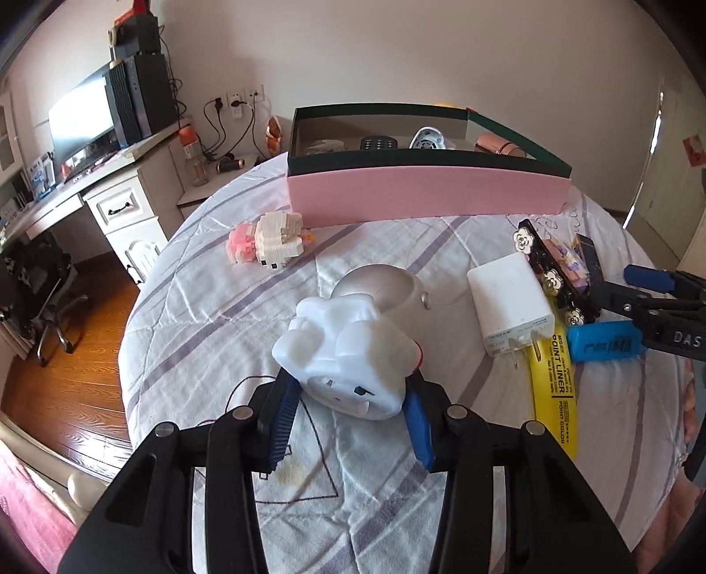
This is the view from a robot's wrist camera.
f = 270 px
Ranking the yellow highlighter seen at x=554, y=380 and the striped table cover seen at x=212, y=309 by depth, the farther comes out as the striped table cover.
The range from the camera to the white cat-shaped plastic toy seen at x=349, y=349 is 0.081 m.
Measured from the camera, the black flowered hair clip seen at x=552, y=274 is 0.125 m away.
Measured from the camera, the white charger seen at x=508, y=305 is 0.119 m away.
